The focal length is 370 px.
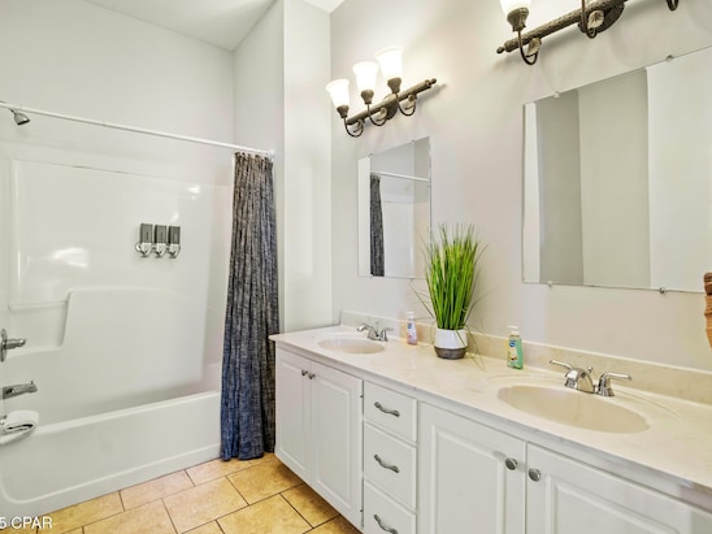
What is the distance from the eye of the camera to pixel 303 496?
1942 millimetres

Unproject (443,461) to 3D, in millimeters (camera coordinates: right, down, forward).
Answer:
(285, 627, 1182)

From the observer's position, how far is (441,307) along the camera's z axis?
162cm

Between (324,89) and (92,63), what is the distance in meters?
1.54

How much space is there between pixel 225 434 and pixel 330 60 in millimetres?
2583

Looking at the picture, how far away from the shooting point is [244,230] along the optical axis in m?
2.43

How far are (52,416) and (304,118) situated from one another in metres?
2.42

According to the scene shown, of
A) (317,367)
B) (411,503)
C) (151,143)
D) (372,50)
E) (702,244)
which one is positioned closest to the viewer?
(702,244)

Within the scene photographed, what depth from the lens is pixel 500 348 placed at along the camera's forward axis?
61.7 inches

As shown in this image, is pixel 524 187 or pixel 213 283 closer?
pixel 524 187

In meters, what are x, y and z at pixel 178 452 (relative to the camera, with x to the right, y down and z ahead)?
(-1.05, 1.10, 2.26)

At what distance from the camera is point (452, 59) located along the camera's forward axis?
5.85ft

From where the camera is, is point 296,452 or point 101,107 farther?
point 101,107

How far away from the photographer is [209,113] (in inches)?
120

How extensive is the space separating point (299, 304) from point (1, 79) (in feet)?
7.17

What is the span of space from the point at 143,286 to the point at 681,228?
2937mm

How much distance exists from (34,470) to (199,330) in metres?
1.18

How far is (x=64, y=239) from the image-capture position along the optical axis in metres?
2.42

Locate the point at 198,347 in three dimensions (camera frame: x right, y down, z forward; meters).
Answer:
(-1.17, 0.60, 2.86)

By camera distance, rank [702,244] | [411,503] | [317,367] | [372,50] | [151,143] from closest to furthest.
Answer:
[702,244]
[411,503]
[317,367]
[372,50]
[151,143]

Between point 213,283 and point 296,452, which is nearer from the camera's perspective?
point 296,452

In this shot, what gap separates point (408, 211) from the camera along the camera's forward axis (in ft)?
6.65

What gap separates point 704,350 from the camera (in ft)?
3.39
